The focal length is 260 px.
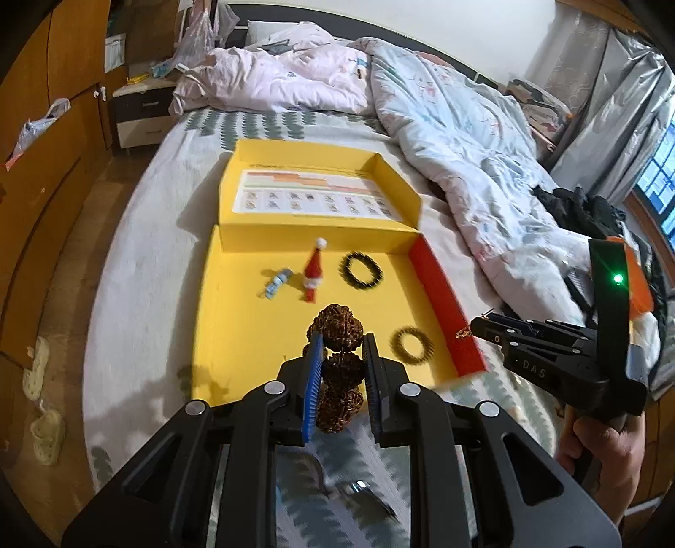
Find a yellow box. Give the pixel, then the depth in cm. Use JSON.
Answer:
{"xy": [236, 337], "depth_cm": 29.4}

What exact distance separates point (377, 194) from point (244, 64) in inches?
25.08

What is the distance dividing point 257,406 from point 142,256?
38.7 cm

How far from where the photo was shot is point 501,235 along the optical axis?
1.628ft

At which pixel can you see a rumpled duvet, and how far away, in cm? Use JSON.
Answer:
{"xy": [464, 148], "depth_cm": 83.0}

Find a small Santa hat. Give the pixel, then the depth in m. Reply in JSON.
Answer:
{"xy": [313, 270], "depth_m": 0.342}

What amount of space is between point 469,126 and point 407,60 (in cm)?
44.5

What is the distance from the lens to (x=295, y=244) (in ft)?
1.291

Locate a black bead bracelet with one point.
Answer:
[361, 270]

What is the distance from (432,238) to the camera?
509 mm

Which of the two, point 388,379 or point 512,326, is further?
point 512,326

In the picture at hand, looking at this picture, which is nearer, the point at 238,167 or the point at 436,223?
the point at 238,167

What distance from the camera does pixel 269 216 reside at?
1.212ft

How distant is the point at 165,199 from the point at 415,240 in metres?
0.465

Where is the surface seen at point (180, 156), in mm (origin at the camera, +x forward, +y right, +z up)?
(477, -367, 274)

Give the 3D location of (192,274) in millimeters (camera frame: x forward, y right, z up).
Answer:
(321, -203, 0)

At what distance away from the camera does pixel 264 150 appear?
0.508 m

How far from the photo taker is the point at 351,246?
1.377 ft

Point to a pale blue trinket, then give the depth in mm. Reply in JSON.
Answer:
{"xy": [276, 285], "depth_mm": 345}

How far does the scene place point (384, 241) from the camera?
42.7 centimetres

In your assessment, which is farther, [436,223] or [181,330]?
[436,223]

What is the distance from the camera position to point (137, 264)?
315 millimetres
